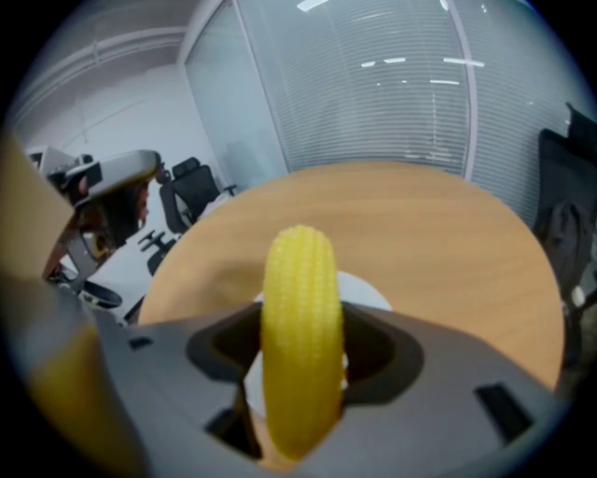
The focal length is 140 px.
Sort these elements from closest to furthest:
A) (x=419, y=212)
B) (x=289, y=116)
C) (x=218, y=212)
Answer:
(x=419, y=212) → (x=218, y=212) → (x=289, y=116)

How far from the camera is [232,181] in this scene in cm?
158.6

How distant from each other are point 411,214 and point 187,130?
7.009 feet

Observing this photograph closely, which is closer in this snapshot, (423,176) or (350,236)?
(350,236)

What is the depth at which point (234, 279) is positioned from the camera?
19.5 cm

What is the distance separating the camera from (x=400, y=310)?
10.7 centimetres

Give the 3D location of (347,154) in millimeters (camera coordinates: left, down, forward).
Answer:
(-252, -435, 675)

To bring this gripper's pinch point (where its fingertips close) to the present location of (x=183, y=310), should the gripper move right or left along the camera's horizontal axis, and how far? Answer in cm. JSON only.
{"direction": "left", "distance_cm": 17.2}

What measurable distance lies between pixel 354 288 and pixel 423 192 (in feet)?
1.02

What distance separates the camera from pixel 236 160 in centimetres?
127.6

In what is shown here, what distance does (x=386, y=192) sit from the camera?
0.984 feet

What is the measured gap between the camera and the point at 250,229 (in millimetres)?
316

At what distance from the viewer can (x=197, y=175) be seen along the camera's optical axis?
134.3 cm

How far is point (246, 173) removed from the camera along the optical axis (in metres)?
1.31

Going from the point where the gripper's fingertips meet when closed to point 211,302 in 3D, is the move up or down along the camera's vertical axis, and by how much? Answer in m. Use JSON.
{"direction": "down", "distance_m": 0.040}

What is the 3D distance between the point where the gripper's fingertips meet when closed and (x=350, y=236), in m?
0.14

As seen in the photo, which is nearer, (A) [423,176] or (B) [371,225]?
(B) [371,225]

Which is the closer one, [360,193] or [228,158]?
[360,193]

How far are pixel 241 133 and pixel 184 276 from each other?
1272 mm

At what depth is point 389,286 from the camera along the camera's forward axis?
130 millimetres

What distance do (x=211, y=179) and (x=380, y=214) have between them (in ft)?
6.08

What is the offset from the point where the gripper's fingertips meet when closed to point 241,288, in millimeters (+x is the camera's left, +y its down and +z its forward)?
(75, 19, 72)

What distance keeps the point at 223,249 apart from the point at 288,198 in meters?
0.24

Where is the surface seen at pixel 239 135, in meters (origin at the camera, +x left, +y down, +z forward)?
(0.541, -0.882, 1.035)

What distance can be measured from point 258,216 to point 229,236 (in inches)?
3.71

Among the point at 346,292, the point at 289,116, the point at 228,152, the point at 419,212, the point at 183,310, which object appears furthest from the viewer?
the point at 228,152

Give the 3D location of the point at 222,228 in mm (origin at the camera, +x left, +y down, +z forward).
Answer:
(221, -21, 368)
